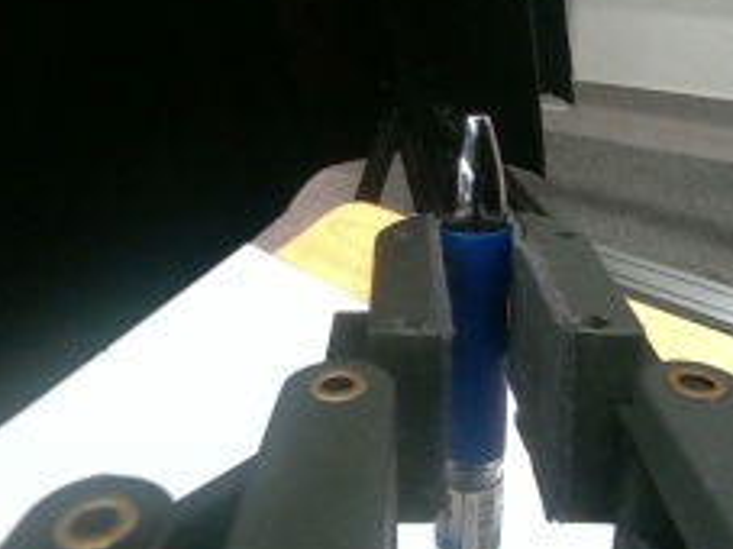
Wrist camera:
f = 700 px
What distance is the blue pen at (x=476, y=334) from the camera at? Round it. 10 centimeters
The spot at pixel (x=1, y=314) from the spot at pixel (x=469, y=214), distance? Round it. 87 centimeters
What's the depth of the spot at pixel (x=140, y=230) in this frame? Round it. 97 centimeters
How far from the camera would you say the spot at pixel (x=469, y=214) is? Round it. 10 centimeters
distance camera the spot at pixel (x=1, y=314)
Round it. 84 centimeters
